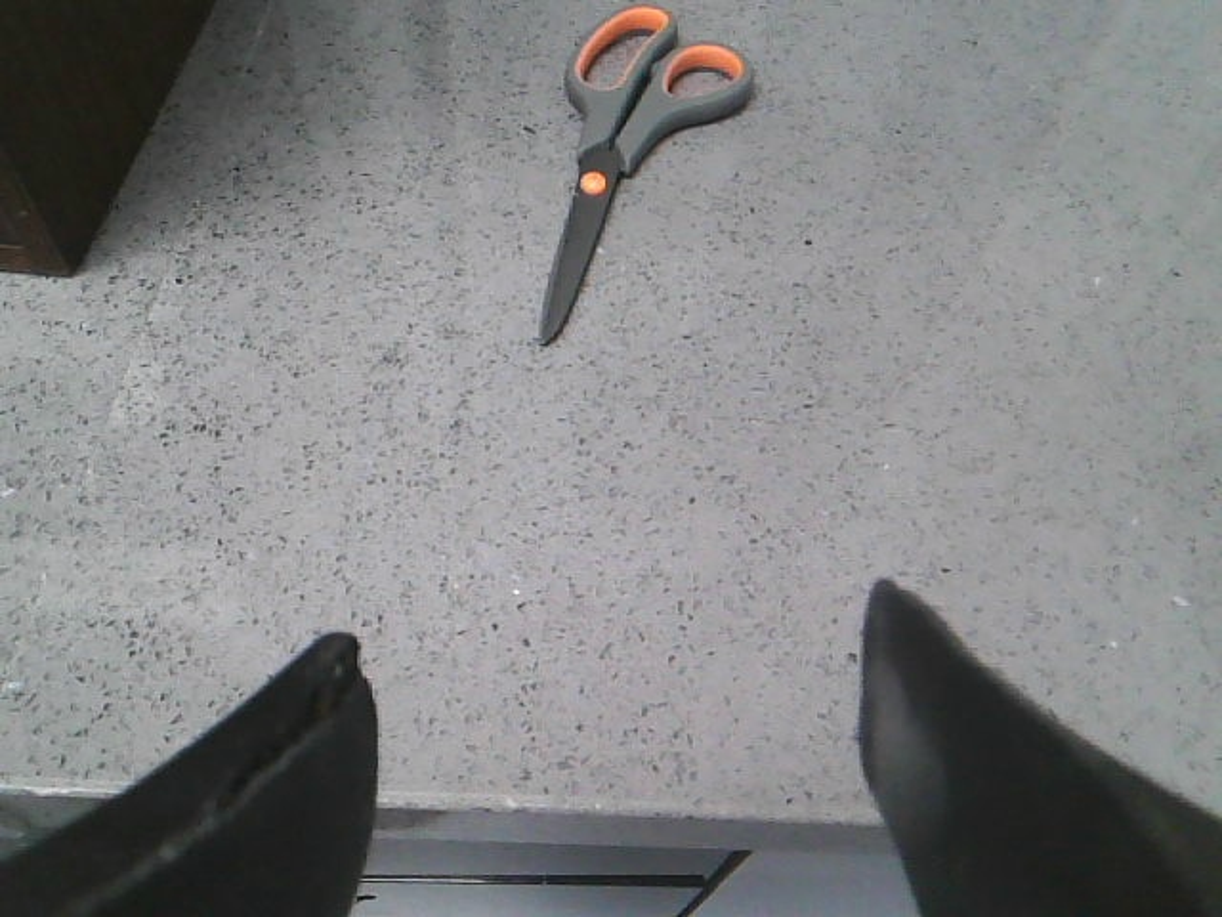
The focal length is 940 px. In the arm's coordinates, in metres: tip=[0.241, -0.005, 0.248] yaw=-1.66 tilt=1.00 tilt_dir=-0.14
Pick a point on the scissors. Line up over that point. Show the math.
Scissors: pixel (634, 113)
Spot straight below the gripper: (596, 915)
Gap right in the image ≈ 0.018 m
Gap up in the image ≈ 0.300 m
Image right, in the arm's axes = (cos(yaw), sin(yaw)) = (cos(-1.66), sin(-1.66)) = (-0.089, -0.996)
Image up, in the arm's axes = (-sin(yaw), cos(yaw)) = (0.996, -0.089)
Move = gap right × image right + gap up × image up = 0.018 × (-0.089, -0.996) + 0.300 × (0.996, -0.089) = (0.297, -0.045) m
Goal = tip + move = (0.241, -0.005) + (0.297, -0.045) = (0.538, -0.050) m
Length of the move = √(0.297² + (-0.045)²) = 0.300 m
Lined up already (within 0.02 m)? 0.300 ≥ 0.02, so no
